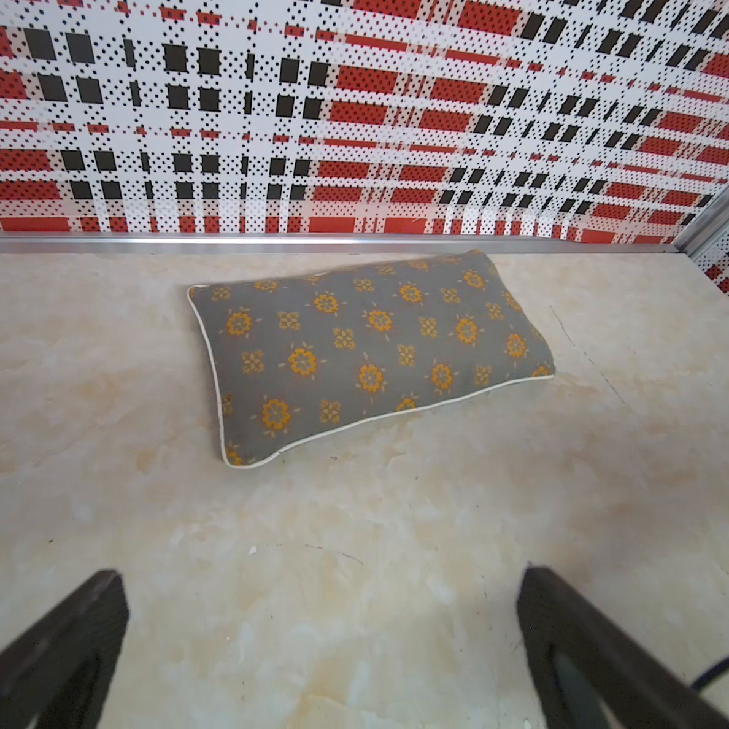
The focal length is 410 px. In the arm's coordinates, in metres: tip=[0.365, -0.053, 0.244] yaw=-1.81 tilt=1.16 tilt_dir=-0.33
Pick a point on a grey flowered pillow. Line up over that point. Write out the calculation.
Grey flowered pillow: at (368, 356)
Where the gripper would land: (253, 674)
Gap right in the image ≈ 0.077 m
Gap up in the image ≈ 0.215 m
Image right, in the arm's axes = (cos(yaw), sin(yaw)) = (cos(-1.81), sin(-1.81)) = (-0.237, -0.972)
Image up, in the arm's axes = (-sin(yaw), cos(yaw)) = (0.972, -0.237)
Move = gap right * image right + gap up * image up = 0.077 * (-0.237, -0.972) + 0.215 * (0.972, -0.237) = (0.191, -0.126) m
New position = tip + move = (0.365, -0.053) + (0.191, -0.126) = (0.556, -0.179) m
Length of the move = sqrt(0.191^2 + (-0.126)^2) = 0.229 m
Lined up before moving (within 0.02 m)? 0.229 >= 0.02, so no
